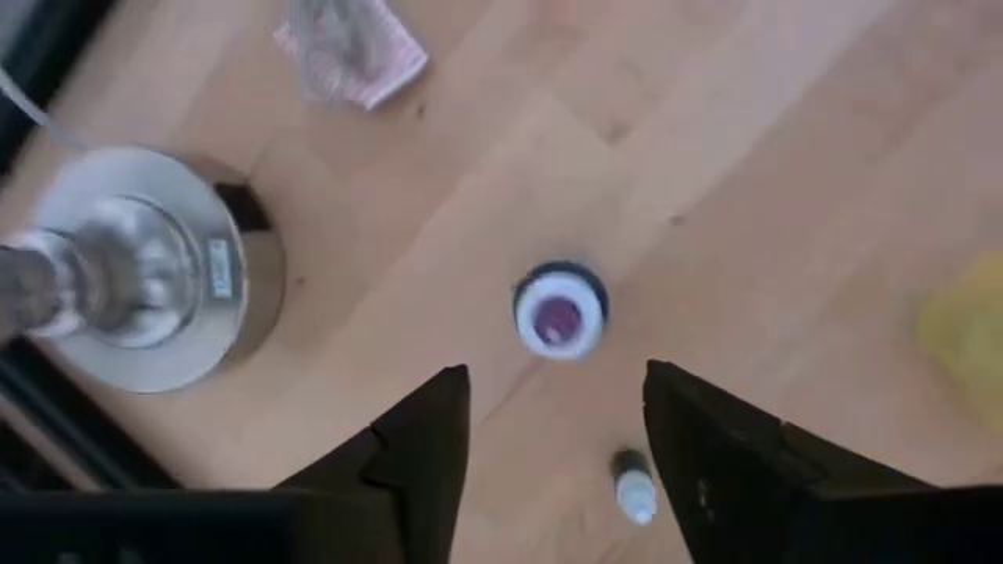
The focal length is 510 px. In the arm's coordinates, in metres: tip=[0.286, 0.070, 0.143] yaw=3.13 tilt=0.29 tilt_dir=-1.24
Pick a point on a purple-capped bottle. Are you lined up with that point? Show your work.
Purple-capped bottle: at (560, 310)
Going straight down, the gripper lands at: (555, 304)
Offset right in the image ~ 0.003 m
Offset up in the image ~ -0.004 m
Image right, in the arm's axes = (cos(yaw), sin(yaw)) = (cos(3.13), sin(3.13)) = (-1.000, 0.012)
Image up, in the arm's axes = (-sin(yaw), cos(yaw)) = (-0.012, -1.000)
Move = offset right * image right + offset up * image up = 0.003 * (-1.000, 0.012) + (-0.004) * (-0.012, -1.000) = (-0.003, 0.004) m
New position = tip + move = (0.286, 0.070) + (-0.003, 0.004) = (0.283, 0.074) m
Length of the move = sqrt((-0.003)**2 + 0.004**2) = 0.005 m
Lined up (within 0.02 m)? 0.005 < 0.02, so yes
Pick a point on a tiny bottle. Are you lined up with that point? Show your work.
Tiny bottle: at (633, 489)
Going straight down, the gripper lands at: (555, 304)
Offset right in the image ~ 0.038 m
Offset up in the image ~ -0.088 m
Image right, in the arm's axes = (cos(yaw), sin(yaw)) = (cos(3.13), sin(3.13)) = (-1.000, 0.012)
Image up, in the arm's axes = (-sin(yaw), cos(yaw)) = (-0.012, -1.000)
Move = offset right * image right + offset up * image up = 0.038 * (-1.000, 0.012) + (-0.088) * (-0.012, -1.000) = (-0.037, 0.088) m
New position = tip + move = (0.286, 0.070) + (-0.037, 0.088) = (0.249, 0.158) m
Length of the move = sqrt((-0.037)**2 + 0.088**2) = 0.095 m
Lined up (within 0.02 m)? 0.095 >= 0.02, so no
